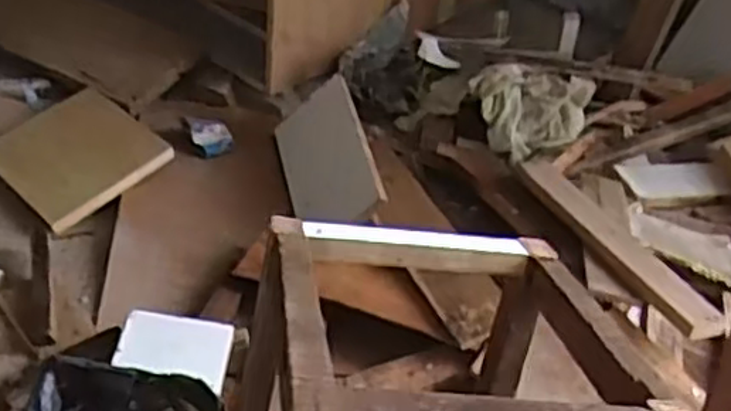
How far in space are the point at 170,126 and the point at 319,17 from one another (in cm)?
30.7

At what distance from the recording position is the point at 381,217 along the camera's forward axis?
43.63 inches

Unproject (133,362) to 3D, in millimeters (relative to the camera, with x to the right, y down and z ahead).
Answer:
(-248, 167, 894)

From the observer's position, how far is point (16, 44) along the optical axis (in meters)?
1.428

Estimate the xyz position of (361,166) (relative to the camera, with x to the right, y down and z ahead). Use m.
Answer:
(-0.005, -0.052, 1.144)

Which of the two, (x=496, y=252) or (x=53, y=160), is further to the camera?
(x=53, y=160)

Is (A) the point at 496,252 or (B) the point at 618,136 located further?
(B) the point at 618,136

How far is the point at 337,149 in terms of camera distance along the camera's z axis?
3.914ft

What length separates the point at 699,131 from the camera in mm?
1398

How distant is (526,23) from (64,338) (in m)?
1.218

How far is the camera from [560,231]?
1.101 m

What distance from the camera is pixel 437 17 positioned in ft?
5.299

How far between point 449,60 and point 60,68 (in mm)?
631

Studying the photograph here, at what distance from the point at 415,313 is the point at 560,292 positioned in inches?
15.72

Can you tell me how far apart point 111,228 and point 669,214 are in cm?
76.7

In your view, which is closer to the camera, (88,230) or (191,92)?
(88,230)

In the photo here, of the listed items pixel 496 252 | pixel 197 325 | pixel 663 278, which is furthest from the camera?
pixel 663 278

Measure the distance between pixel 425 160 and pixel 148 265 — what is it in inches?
17.18

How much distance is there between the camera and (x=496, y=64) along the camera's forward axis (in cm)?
130.7

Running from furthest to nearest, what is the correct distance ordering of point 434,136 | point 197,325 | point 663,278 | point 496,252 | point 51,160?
point 434,136, point 51,160, point 663,278, point 197,325, point 496,252

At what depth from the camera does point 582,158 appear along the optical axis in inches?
50.73

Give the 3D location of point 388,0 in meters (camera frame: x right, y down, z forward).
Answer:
(0.039, -0.349, 1.483)

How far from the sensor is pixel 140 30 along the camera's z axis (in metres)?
1.465
